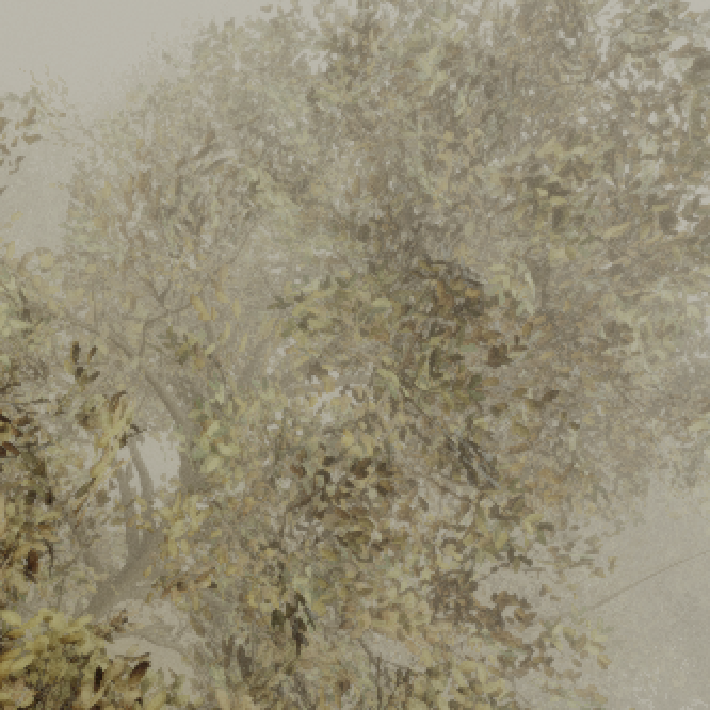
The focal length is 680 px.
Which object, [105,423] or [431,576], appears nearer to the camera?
[105,423]

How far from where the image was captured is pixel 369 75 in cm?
519

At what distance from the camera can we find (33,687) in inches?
119

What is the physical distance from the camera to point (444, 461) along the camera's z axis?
4364 millimetres

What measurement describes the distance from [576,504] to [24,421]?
5306 mm

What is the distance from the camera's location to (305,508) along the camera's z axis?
275 inches

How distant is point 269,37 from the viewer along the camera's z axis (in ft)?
22.4

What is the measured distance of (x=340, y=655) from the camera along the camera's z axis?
265 inches

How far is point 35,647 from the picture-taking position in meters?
2.96

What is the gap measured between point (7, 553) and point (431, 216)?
21.2 feet

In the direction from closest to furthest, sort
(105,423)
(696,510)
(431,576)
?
1. (105,423)
2. (431,576)
3. (696,510)

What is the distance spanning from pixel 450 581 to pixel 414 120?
3.85m

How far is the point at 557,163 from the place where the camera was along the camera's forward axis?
5.14 m

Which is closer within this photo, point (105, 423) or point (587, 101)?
point (105, 423)

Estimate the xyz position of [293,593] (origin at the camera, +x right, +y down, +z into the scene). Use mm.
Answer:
(-397, 1409, 4070)

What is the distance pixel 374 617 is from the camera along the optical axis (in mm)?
5215

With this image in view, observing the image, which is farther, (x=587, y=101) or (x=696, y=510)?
(x=696, y=510)

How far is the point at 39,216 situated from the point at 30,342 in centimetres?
1686

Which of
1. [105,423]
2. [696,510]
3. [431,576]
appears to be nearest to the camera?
[105,423]

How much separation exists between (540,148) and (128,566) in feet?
22.6

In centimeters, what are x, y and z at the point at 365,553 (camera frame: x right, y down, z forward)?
(4, 168, 597)

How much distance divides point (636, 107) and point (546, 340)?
1.85m

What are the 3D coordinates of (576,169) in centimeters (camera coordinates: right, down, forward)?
(147, -130, 509)
